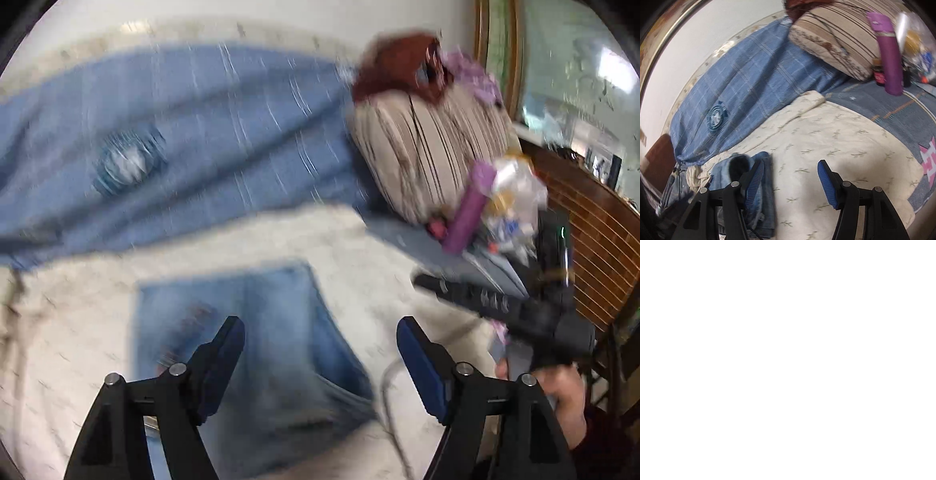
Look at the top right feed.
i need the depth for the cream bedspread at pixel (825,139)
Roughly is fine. Around 23 cm
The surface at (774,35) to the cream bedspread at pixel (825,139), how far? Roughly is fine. Around 52 cm
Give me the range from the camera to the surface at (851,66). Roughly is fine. Around 29 cm
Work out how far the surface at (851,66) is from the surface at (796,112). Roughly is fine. Around 23 cm
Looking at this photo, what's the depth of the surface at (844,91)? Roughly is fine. Around 35 cm
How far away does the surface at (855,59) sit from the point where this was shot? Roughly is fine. Around 27 cm
